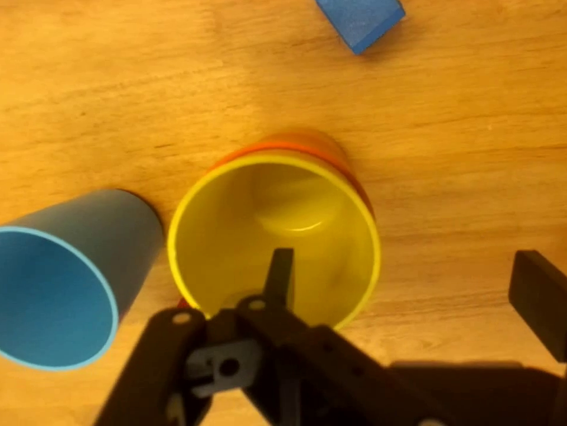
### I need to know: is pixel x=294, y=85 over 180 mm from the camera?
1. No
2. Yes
2

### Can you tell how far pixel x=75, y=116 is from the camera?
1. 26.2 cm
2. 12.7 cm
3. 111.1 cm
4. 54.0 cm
1

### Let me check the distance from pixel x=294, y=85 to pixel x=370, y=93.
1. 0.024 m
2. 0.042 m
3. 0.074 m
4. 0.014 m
2

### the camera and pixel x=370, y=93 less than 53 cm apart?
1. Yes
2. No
1

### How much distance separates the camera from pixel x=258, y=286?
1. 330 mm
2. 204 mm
2

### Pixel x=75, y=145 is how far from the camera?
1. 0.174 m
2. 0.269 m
2

